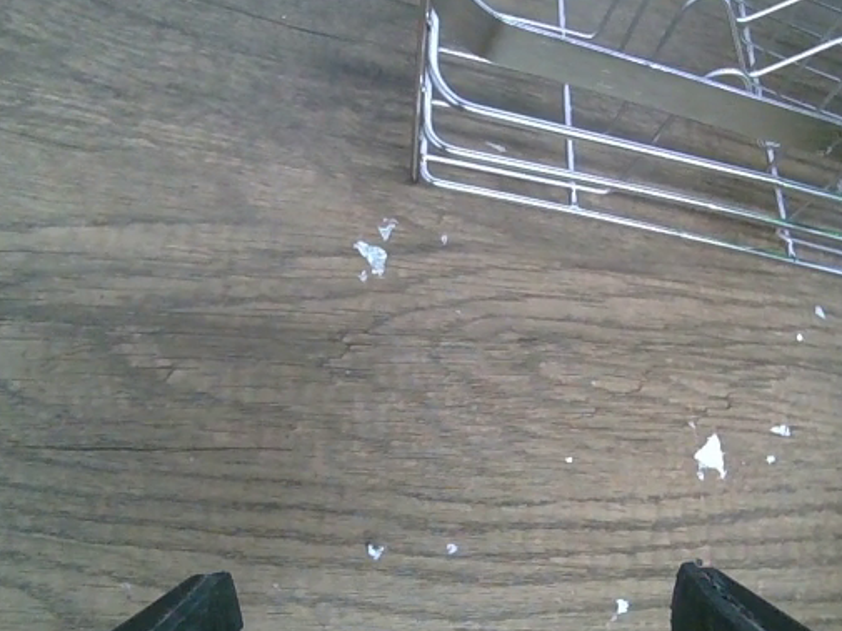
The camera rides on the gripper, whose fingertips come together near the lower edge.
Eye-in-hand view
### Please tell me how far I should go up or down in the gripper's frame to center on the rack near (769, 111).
Up 6.1cm.

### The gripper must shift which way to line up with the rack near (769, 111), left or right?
Right.

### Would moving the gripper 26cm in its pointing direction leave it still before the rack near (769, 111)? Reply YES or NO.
NO.

